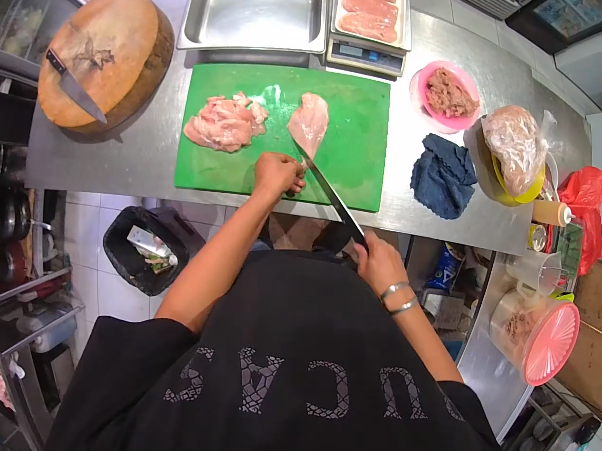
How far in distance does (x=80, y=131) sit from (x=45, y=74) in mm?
217

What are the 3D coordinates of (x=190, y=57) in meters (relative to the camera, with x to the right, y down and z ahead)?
(-0.241, -0.398, 0.563)

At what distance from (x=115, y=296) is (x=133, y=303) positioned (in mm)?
119

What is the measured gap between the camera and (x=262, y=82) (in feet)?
1.887

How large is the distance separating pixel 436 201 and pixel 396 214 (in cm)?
10.3

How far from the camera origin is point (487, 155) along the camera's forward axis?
0.607 meters

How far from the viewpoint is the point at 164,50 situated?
1.693 ft

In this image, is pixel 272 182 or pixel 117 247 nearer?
pixel 272 182

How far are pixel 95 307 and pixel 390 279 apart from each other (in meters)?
1.704

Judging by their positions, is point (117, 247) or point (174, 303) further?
point (117, 247)

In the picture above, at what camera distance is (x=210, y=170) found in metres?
0.586

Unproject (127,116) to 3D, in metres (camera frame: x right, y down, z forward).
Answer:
(-0.392, -0.265, 0.560)

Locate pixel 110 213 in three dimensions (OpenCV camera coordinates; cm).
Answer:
(-106.8, -9.0, 139.7)

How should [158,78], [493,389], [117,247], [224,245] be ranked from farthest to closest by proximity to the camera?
[117,247] → [493,389] → [158,78] → [224,245]

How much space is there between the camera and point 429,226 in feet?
2.076

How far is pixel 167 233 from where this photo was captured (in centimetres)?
102.9

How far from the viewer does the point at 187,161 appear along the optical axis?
578 mm

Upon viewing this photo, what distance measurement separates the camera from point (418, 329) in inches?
17.17

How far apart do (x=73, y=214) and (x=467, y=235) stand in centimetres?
189.1

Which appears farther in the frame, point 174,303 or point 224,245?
point 224,245

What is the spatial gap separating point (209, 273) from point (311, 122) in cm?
36.0

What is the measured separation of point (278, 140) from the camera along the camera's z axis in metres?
0.592

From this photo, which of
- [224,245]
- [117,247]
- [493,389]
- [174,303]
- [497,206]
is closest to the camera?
[174,303]
